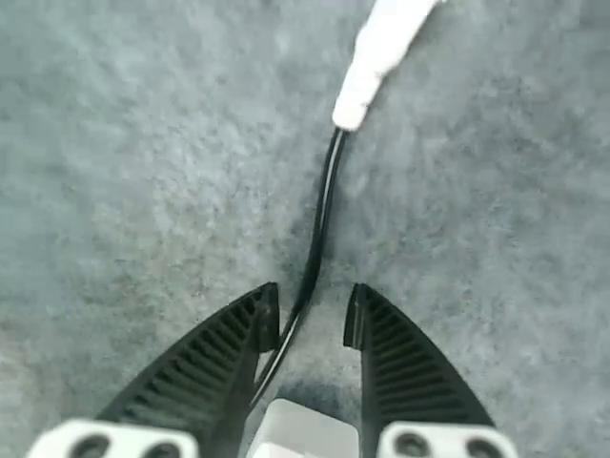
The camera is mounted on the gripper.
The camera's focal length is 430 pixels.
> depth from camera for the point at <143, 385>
roughly 8.7 cm
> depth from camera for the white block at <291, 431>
roughly 12.6 cm
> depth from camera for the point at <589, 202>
roughly 11.5 cm
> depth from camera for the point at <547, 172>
roughly 11.3 cm
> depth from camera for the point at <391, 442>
roughly 7.2 cm
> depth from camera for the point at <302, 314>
roughly 13.1 cm
